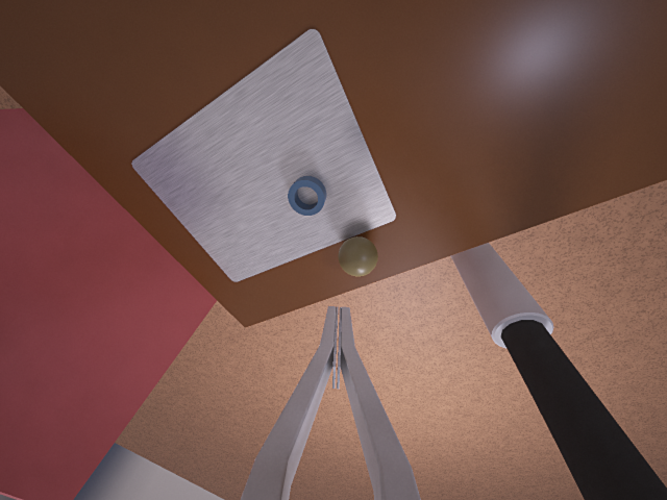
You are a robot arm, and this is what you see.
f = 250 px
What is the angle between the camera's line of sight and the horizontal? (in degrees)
57°.
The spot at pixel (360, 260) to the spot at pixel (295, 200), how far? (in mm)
118 mm.
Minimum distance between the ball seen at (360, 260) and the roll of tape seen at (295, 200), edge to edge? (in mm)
55 mm.
